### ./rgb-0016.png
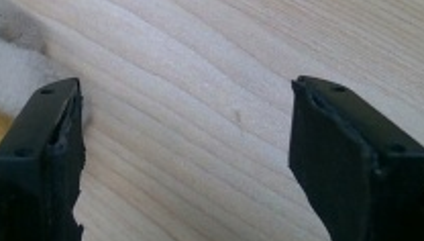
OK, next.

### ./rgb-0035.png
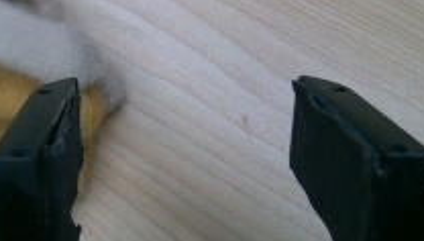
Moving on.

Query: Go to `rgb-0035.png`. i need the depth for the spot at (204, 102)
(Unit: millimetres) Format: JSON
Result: {"result_mm": 167}
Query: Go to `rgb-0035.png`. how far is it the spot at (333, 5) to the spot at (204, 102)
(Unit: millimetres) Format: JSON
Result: {"result_mm": 68}
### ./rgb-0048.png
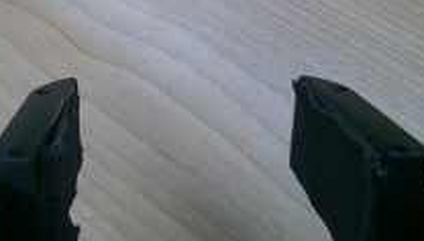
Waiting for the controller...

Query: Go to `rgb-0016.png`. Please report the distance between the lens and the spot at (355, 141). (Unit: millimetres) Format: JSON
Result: {"result_mm": 78}
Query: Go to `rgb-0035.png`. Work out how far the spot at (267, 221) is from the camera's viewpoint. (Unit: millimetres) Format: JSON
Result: {"result_mm": 153}
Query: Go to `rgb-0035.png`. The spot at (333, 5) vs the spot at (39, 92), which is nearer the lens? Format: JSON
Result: {"result": "spot at (39, 92)"}
